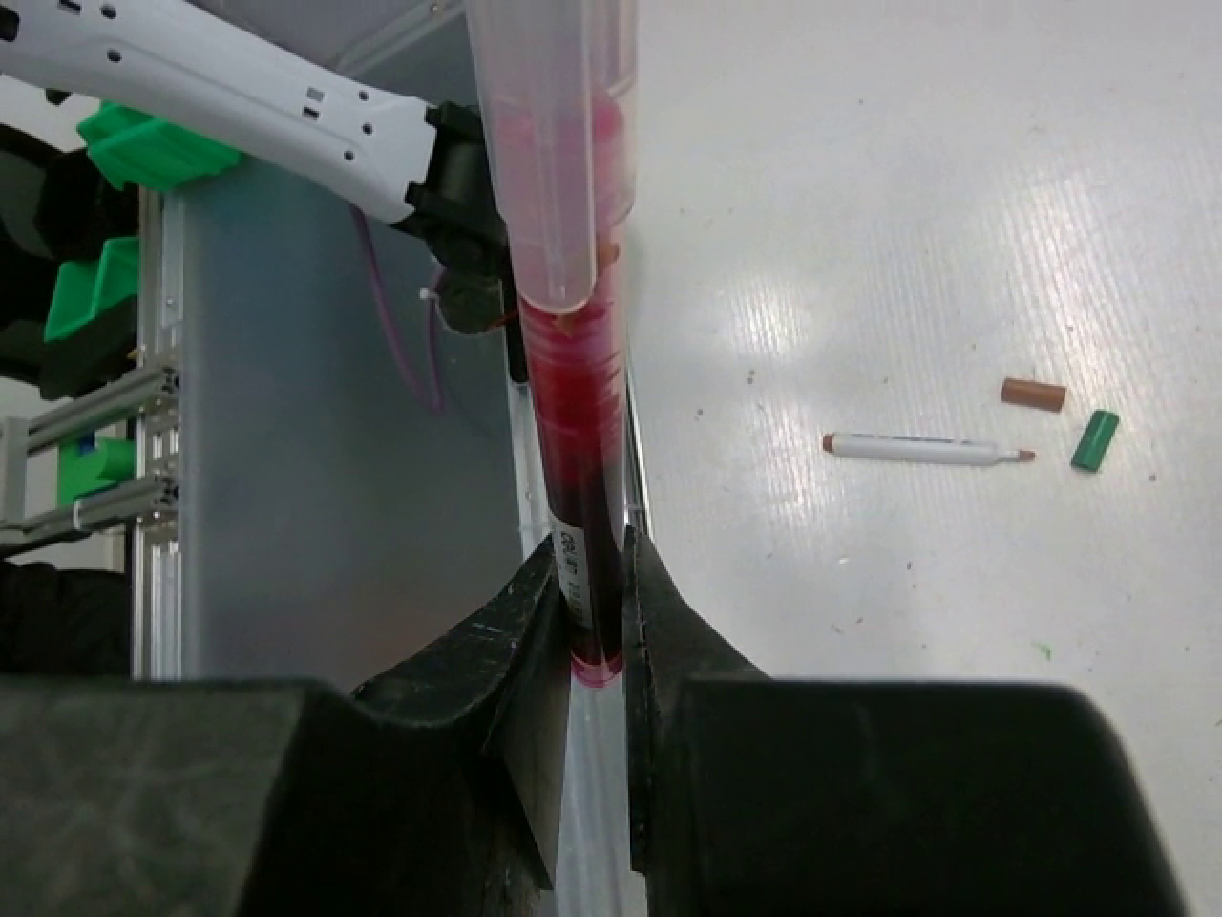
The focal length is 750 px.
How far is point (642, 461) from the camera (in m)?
0.517
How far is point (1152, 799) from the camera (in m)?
0.357
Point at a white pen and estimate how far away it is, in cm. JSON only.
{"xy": [842, 444], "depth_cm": 44.5}
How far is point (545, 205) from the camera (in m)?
0.076
